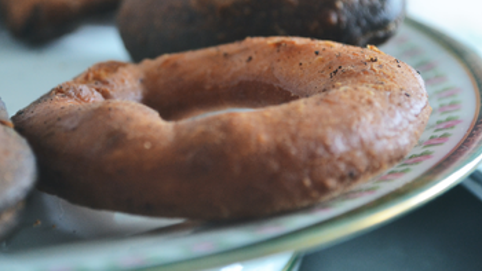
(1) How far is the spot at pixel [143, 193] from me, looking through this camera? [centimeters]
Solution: 17.1
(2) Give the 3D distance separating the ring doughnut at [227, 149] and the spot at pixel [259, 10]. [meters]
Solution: 0.073
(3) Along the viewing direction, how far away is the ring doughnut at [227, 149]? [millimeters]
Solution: 171
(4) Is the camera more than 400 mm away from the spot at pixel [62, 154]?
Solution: no
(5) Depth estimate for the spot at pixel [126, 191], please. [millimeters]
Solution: 173
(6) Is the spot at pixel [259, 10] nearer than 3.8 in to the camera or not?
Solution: no
